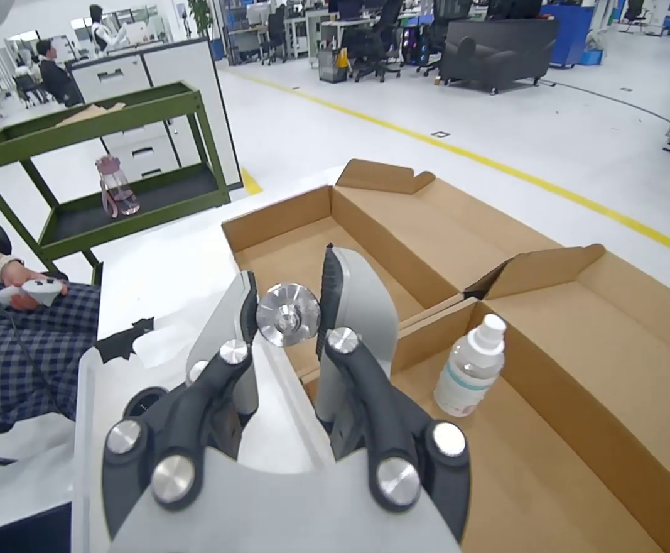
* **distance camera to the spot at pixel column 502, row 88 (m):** 3.22
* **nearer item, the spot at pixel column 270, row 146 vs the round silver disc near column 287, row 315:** round silver disc near column 287, row 315
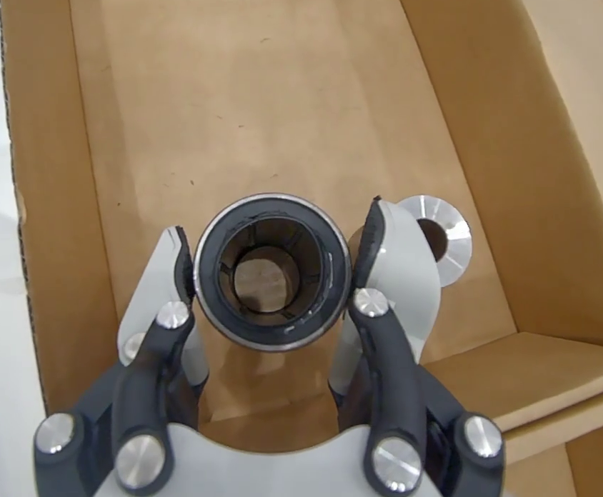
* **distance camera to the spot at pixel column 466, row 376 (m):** 0.16
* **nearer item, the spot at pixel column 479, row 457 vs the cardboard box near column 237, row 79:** spot at pixel column 479, row 457
